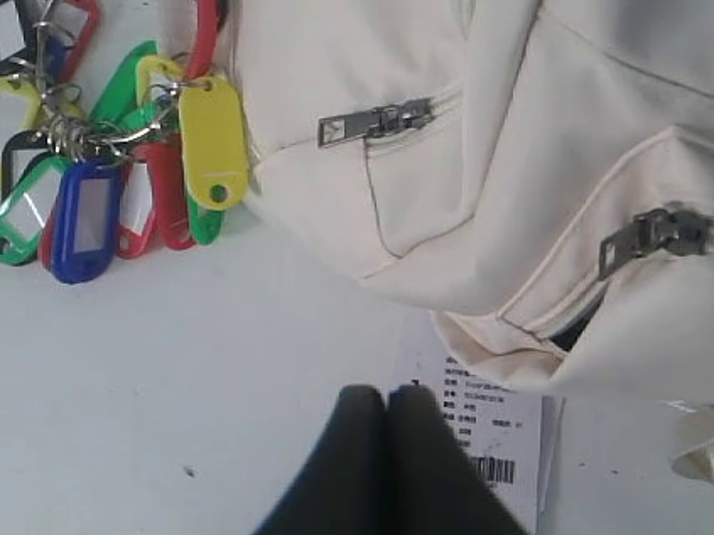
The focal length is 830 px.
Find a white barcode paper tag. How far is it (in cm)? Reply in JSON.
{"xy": [495, 422], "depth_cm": 31.8}
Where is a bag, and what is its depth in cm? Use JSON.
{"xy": [584, 107], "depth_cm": 18.1}
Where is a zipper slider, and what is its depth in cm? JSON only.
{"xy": [385, 120], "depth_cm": 24.9}
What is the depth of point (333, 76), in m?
0.268
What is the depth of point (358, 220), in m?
0.256
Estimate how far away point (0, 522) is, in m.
0.302
